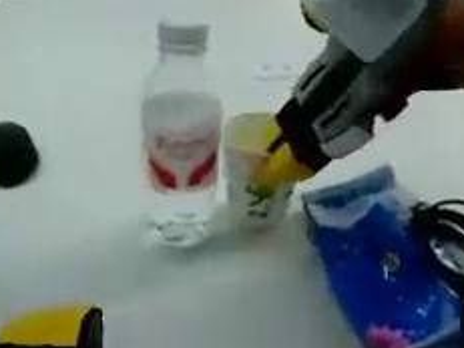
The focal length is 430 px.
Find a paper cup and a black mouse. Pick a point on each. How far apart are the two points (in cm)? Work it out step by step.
Paper cup: pixel (248, 135), depth: about 34.1 cm
Black mouse: pixel (7, 147), depth: about 34.5 cm
Gap across the image: about 23.5 cm
Depth gap = 34.5 - 34.1 = 0.4 cm
Distance = sqrt(gap across the image^2 + depth gap^2) = sqrt(23.5^2 + 0.4^2) = 23.5 cm
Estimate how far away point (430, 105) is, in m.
0.635
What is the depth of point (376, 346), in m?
0.250
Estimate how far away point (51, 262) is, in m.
0.285
